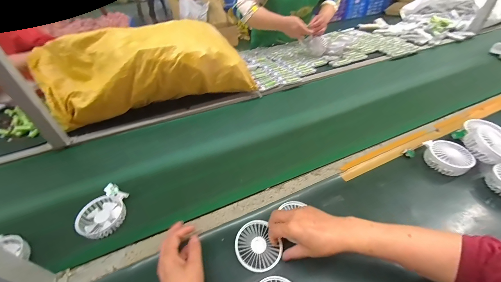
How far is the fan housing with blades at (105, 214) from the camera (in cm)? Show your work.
Opposite edges: (82, 236), (128, 193)
Physical size ≈ 14.3 cm
Size in the image = √((128 − 82)² + (236 − 193)²) = 63 px
Focal length ≈ 220 px
Depth = focal length × physical size ÷ size in the image = 220 × 14.3 ÷ 63 = 49.9 cm
